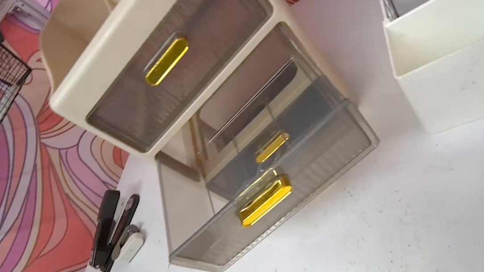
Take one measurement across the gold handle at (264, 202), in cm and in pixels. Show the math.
True size ≈ 5.1 cm
Opposite edges: (242, 221), (289, 181)
Size in the image = √((289 - 242)² + (221 - 181)²) = 62 px
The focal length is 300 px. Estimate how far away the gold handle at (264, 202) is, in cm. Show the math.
Distance = focal length × true size / size in the image = 300 × 5.1 / 62 = 24.7 cm
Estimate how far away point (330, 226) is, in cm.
33.1
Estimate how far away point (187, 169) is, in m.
0.364
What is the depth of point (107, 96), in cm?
28.7
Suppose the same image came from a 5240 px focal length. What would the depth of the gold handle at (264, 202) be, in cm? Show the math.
Distance = focal length × true size / size in the image = 5240 × 5.1 / 62 = 431.0 cm
